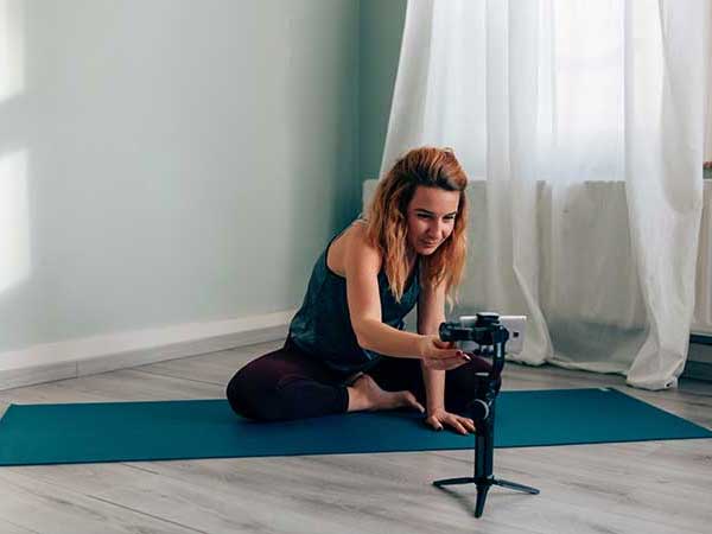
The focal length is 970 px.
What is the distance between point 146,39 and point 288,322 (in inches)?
47.1

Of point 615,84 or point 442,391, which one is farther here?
point 615,84

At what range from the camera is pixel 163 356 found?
3.21 metres

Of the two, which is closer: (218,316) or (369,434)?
(369,434)

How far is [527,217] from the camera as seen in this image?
3193mm

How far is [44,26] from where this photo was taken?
2.82 metres

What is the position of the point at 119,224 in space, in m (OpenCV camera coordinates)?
(-0.75, -0.13, 3.08)

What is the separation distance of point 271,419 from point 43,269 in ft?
3.25

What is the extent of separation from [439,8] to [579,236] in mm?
953

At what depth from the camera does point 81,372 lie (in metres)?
2.96

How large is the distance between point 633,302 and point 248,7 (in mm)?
1681

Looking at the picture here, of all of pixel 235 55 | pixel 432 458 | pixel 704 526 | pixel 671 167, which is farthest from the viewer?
pixel 235 55

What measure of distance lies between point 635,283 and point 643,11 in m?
0.82

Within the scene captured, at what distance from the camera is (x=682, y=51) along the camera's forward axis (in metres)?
2.78

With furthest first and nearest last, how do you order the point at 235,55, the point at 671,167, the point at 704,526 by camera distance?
the point at 235,55 → the point at 671,167 → the point at 704,526

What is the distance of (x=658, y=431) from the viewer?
230 cm

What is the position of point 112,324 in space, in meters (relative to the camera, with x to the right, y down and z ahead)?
(-0.77, 0.18, 3.09)

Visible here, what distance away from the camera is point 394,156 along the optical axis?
3.56m

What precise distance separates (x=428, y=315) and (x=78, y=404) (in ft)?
3.14

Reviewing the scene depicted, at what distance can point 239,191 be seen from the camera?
350cm

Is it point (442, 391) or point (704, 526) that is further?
point (442, 391)

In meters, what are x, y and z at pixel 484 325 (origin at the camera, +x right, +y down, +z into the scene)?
(0.22, 0.10, 1.65)

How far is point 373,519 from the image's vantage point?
64.7 inches
